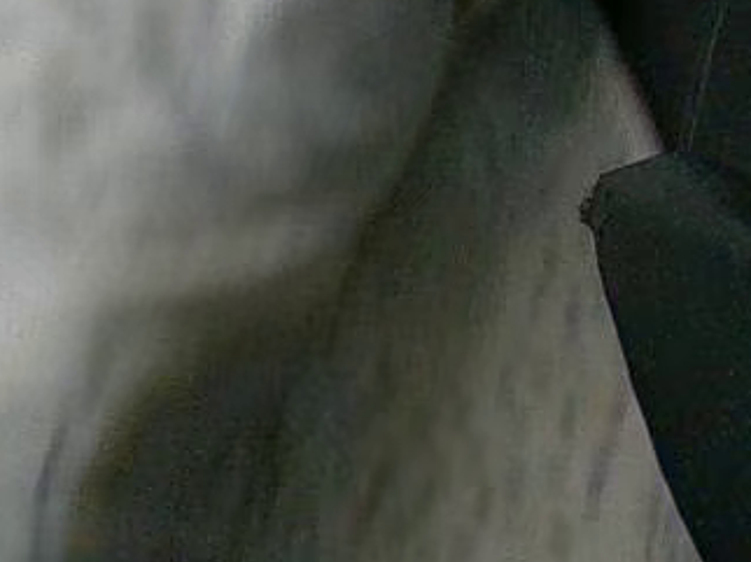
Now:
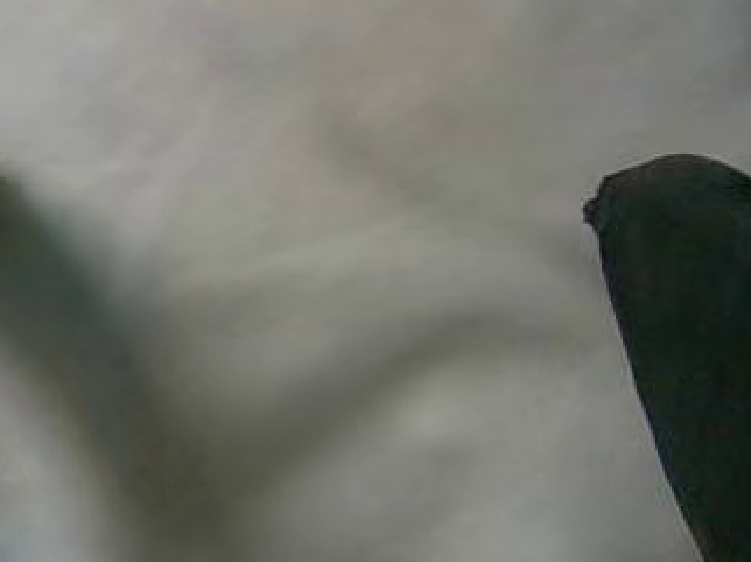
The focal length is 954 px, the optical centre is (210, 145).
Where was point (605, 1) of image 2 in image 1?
[49, 196]
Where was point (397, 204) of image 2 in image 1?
out of view
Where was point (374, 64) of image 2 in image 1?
out of view
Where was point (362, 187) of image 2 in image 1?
out of view
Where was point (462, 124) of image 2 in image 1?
out of view
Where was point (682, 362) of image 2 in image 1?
on the gripper
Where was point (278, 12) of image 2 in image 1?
out of view
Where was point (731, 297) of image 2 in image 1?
on the gripper
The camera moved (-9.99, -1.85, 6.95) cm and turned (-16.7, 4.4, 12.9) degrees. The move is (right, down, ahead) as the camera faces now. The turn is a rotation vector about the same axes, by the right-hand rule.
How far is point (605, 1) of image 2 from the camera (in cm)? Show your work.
Match in image 1: (49, 196)
Lens distortion: small
Corrected for the turn = (49, 196) rotated by (16.7, -4.4, -12.9) degrees = (-48, -40)
Disparity in x = -48 − 605 = -653 px
Pixels from centre = -48 − 210 = -258 px
Depth = (focal length × move right − pixels from centre × move ahead) / disparity = (954 × (-9.99) − (-258) × 6.95) / (-653) = (-9530.46 − (-1793.1)) / (-653) = -7737.36 / (-653) = 11.8 cm
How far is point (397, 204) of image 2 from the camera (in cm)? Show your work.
Match in image 1: out of view, so can't triangulate
Estimated depth ≈ 11.2 cm
